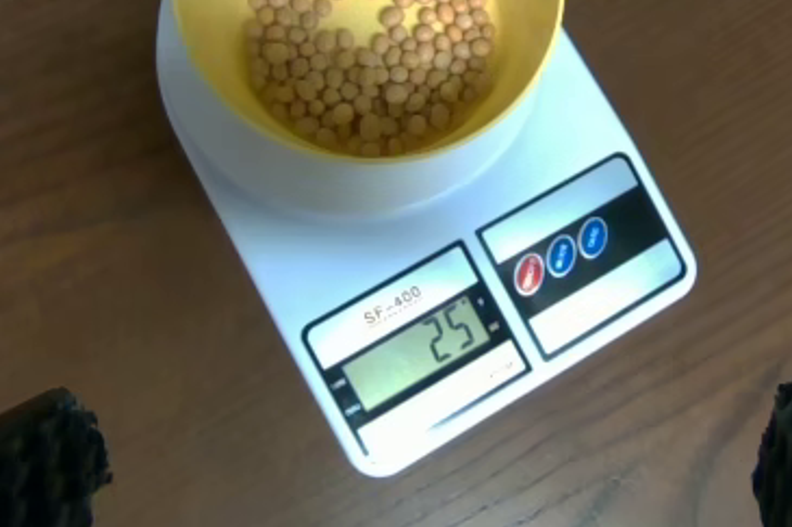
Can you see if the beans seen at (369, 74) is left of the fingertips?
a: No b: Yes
b
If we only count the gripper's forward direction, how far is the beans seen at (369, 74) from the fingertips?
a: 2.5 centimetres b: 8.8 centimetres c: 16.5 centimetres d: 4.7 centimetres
c
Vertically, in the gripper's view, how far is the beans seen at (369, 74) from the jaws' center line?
0.2 centimetres up
